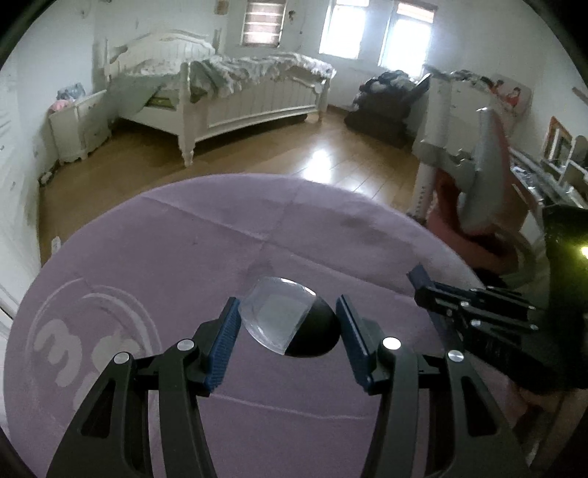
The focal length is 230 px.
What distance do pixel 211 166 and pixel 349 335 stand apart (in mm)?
1531

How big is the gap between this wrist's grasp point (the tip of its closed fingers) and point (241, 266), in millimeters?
84

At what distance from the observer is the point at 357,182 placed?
5.043ft

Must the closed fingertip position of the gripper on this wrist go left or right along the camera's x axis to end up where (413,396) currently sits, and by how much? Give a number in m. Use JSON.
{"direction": "right", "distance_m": 0.037}

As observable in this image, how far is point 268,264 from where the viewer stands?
0.207 meters

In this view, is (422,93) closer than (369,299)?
No

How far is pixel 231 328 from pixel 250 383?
68 millimetres

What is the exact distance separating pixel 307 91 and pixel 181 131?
1.458 meters

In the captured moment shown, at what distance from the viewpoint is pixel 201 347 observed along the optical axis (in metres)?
0.077

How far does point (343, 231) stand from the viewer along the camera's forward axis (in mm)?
249

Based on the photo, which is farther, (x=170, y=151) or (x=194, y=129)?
(x=170, y=151)

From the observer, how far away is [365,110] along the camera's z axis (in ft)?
7.378

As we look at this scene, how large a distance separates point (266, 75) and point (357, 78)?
203.4 centimetres

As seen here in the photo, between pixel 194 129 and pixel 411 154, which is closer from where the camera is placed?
pixel 194 129

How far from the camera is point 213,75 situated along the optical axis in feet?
3.499

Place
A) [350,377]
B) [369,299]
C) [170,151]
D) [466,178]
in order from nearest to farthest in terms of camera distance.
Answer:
[350,377], [369,299], [466,178], [170,151]

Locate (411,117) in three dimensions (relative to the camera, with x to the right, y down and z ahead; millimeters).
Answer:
(1555, -1622, 2220)

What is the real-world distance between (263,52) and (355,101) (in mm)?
1948

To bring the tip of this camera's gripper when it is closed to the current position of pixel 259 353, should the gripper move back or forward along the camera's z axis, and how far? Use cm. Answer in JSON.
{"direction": "forward", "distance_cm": 2.1}

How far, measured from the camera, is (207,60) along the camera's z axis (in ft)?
3.371

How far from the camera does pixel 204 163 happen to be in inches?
55.95

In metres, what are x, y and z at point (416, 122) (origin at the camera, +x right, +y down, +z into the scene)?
(1.608, -1.541, 2.205)

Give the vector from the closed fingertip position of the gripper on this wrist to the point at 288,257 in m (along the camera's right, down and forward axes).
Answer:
(0.000, -0.023, 0.085)

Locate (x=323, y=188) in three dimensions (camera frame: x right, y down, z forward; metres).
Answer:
(0.046, -0.077, 0.296)

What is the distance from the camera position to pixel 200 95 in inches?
43.06

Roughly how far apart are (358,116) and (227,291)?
2.838m

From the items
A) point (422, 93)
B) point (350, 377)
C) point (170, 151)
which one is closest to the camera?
point (350, 377)
